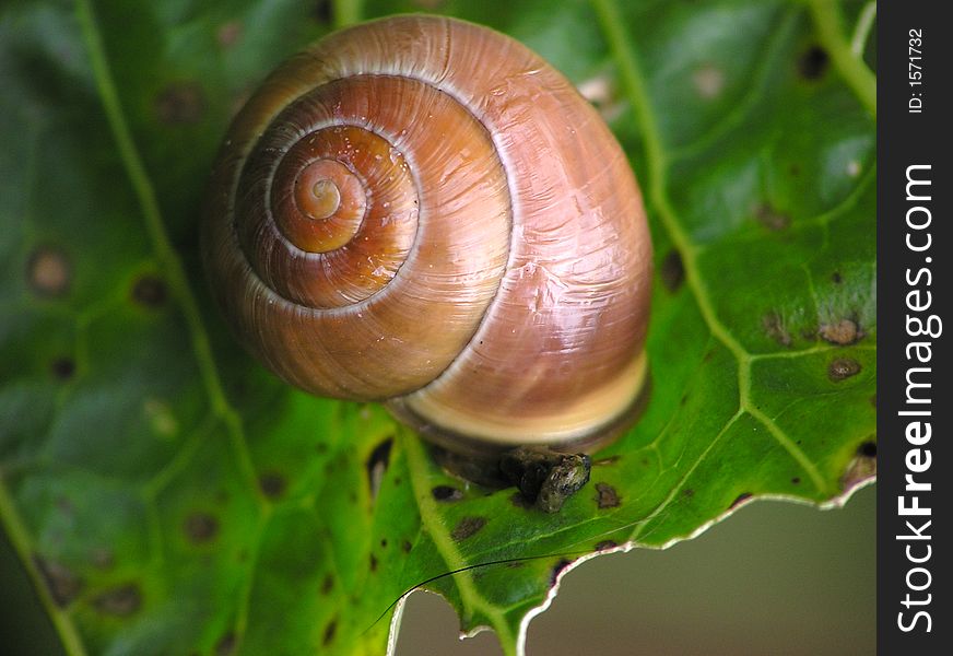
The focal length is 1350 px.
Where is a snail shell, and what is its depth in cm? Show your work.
Position in the image: (436, 235)
Opposite edges: (246, 107), (643, 379)
Size in pixels = sqrt((643 - 246)^2 + (379 - 107)^2) = 481 px
True size: about 2.0 cm
Distance from the camera = focal length * true size / size in pixels = 1350 * 2.0 / 481 = 5.6 cm
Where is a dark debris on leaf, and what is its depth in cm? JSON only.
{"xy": [545, 475], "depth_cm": 5.8}
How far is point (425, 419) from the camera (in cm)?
6.2
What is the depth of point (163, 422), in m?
0.066
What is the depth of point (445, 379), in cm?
6.0
